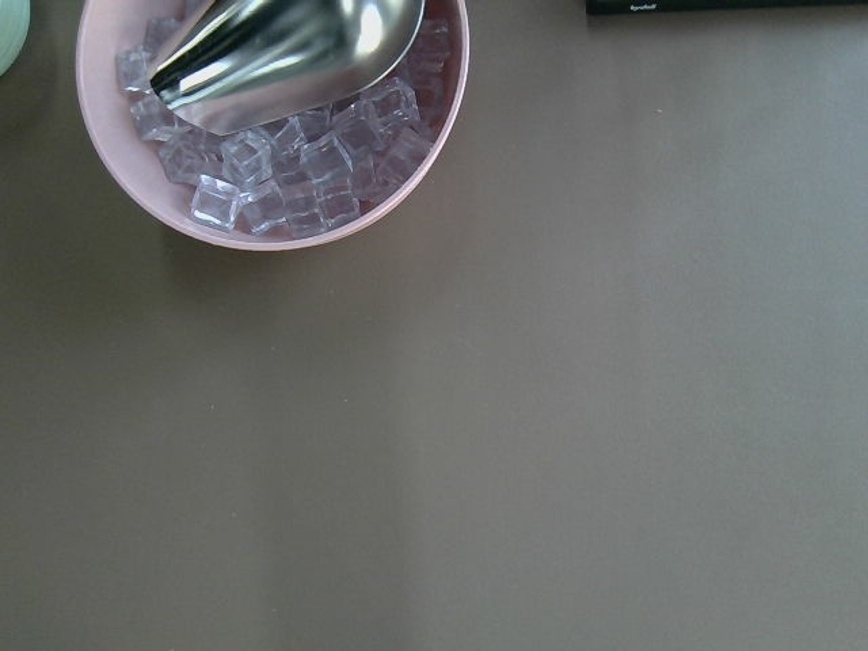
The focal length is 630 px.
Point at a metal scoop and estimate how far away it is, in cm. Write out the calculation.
Location: (246, 64)
Edge pixels: (152, 67), (393, 67)
Size in the image = 393 - 152 = 241 px
Real size: about 13.5 cm
Depth = focal length * real size / size in the image = 630 * 13.5 / 241 = 35.3 cm
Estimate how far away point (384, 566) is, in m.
0.403
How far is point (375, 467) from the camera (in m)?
0.406
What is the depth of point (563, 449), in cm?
40.1
